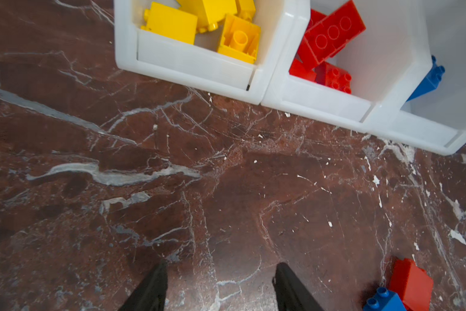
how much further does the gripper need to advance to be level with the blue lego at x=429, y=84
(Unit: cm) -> about 18.5 cm
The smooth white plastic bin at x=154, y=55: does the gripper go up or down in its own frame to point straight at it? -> up
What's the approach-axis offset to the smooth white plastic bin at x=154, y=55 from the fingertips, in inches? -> about 4.2 in
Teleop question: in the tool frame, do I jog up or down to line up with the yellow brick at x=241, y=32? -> up
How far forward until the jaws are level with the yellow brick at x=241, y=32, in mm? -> about 137 mm
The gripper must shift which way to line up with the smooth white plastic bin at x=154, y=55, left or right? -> left
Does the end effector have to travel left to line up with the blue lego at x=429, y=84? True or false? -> false
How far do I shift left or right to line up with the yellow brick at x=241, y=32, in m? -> right by 0.018 m
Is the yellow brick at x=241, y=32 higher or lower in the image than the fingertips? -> higher
